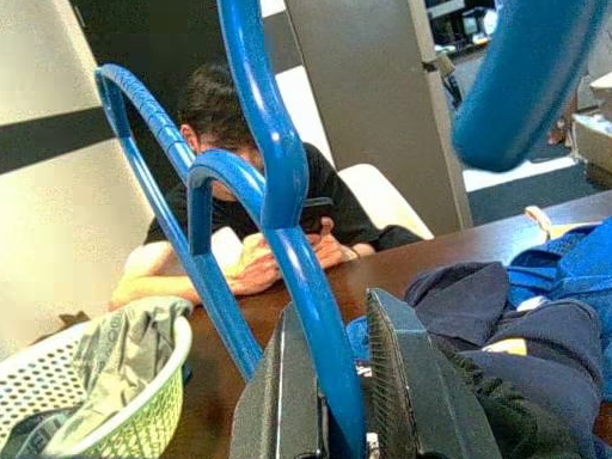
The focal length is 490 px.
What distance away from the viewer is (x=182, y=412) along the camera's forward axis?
537 millimetres

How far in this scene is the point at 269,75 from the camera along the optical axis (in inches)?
2.84

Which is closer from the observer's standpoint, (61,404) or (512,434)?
(512,434)

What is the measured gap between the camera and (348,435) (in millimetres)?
76

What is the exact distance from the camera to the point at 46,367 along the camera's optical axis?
59.5 centimetres

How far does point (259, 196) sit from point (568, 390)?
1.053 ft

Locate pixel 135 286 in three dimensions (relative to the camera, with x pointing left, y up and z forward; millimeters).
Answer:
(304, -101, 857)

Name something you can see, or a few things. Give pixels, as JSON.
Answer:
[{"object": "blue hanger", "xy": [265, 183]}]

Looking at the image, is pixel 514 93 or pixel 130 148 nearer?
pixel 514 93

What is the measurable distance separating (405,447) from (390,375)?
15 millimetres

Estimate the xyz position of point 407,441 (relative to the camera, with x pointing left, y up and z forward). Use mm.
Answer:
(-15, -31, 69)

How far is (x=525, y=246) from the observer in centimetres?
62.4

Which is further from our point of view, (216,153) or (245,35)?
(216,153)

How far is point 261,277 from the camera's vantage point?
74.8cm

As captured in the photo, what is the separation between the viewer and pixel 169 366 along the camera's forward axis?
44.7 centimetres

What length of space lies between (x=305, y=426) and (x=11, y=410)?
24.88 inches

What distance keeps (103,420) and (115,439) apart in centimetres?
14.1

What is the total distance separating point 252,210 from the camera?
0.262 feet
